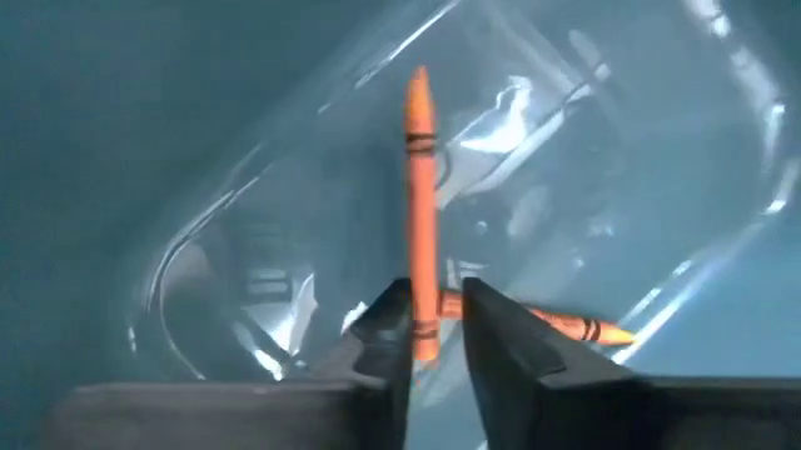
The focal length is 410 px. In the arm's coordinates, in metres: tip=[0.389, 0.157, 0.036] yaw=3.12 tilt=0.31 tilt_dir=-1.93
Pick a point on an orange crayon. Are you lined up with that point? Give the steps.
Orange crayon: pixel (421, 206)
Where the gripper would land: (440, 299)
Error right in the picture ≈ -0.006 m
Error up in the picture ≈ 0.025 m
Picture right, in the arm's axes = (cos(yaw), sin(yaw)) = (cos(3.12), sin(3.12)) = (-1.000, 0.022)
Picture up, in the arm's axes = (-sin(yaw), cos(yaw)) = (-0.022, -1.000)
Move = error right * picture right + error up * picture up = -0.006 * (-1.000, 0.022) + 0.025 * (-0.022, -1.000) = (0.005, -0.025) m
Goal = tip + move = (0.389, 0.157) + (0.005, -0.025) = (0.394, 0.132) m
Length of the move = sqrt(0.005^2 + (-0.025)^2) = 0.025 m
Lined up (within 0.02 m)? 0.025 >= 0.02, so no
